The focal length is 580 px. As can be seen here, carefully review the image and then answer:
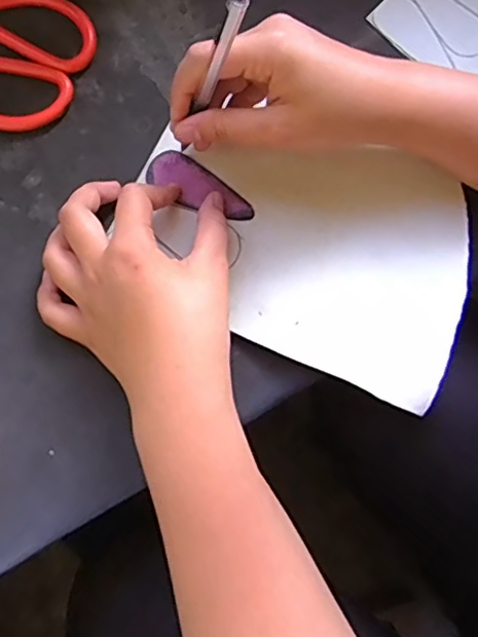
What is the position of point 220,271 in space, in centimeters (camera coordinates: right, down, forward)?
(-1.0, -2.7, 30.9)

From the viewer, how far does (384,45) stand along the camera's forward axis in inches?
14.55

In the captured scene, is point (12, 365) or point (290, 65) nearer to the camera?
point (290, 65)

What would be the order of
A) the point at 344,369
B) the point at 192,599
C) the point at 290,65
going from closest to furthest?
the point at 290,65
the point at 192,599
the point at 344,369

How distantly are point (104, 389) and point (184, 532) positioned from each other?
0.279ft

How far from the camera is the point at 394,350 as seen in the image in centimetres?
33.9

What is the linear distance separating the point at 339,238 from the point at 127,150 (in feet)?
0.47

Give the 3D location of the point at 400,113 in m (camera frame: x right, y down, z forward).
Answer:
(0.083, -0.107, 0.292)

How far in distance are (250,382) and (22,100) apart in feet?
0.74

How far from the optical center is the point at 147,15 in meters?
0.36

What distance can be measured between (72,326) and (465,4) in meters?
0.33

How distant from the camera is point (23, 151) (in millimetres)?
351

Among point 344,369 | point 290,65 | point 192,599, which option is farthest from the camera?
point 344,369

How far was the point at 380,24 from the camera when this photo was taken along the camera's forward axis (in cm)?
36.6

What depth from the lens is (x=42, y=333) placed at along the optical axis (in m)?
0.33

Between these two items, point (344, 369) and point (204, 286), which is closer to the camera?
point (204, 286)

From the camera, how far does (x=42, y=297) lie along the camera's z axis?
0.33 meters

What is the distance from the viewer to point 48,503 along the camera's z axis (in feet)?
1.09

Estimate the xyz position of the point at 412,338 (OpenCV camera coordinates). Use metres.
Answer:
(0.094, 0.007, 0.339)

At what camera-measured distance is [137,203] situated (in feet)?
1.00

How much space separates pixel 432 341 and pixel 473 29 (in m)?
0.21

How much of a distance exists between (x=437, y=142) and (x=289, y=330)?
130mm
